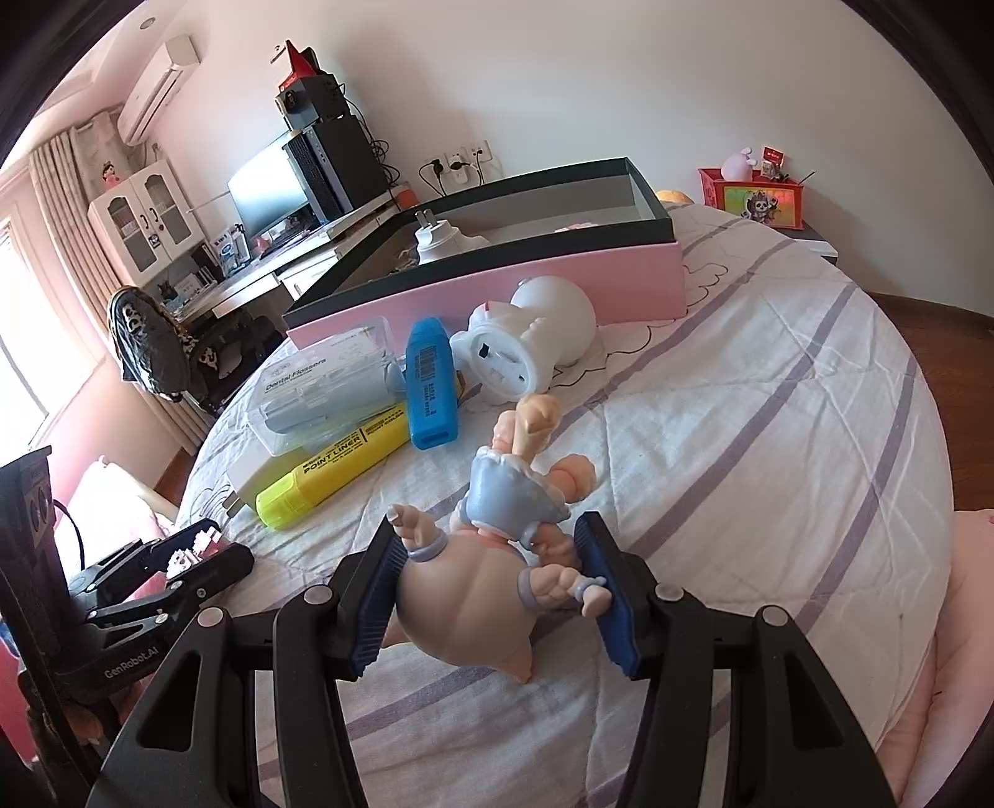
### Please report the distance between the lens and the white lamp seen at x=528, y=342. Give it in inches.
6.0

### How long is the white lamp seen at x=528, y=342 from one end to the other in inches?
2.6

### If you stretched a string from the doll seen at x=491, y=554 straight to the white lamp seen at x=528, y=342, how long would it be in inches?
3.6

